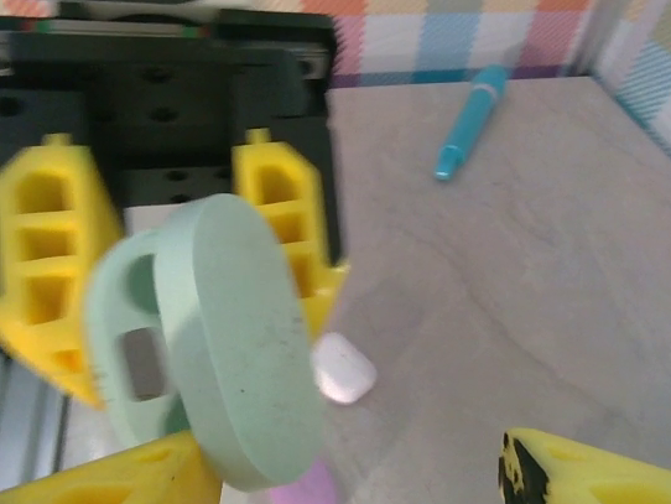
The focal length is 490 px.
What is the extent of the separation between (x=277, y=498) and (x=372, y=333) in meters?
0.156

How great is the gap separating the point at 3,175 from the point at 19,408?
337 millimetres

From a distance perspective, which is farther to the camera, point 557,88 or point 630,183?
point 557,88

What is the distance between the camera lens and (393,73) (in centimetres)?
75.6

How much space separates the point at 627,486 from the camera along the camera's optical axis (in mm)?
66

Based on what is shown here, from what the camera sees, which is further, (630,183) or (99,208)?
(630,183)

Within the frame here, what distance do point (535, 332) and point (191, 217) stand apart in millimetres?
414

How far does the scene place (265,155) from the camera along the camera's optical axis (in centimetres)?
12.3

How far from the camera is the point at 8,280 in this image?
10.7cm

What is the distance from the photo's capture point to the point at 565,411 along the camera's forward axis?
15.22 inches

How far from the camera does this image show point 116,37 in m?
0.124

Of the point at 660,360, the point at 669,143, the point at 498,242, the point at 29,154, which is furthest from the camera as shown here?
the point at 669,143

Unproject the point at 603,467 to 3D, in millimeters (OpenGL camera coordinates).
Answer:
(40, -32, -70)

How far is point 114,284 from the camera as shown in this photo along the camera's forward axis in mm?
106

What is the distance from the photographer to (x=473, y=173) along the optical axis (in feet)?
1.911

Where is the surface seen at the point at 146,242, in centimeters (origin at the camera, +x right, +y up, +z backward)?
(-4.1, 0.2, -10.7)

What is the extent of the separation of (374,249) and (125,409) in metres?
0.403

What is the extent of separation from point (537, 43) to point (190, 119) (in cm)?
78.3

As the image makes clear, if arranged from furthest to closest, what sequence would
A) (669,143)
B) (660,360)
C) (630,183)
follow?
1. (669,143)
2. (630,183)
3. (660,360)

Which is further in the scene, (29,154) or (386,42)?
(386,42)

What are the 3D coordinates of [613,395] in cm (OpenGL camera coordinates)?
(23.7, -12.2, -39.8)

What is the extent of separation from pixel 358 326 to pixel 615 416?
22.7 cm

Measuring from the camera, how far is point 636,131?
2.184ft
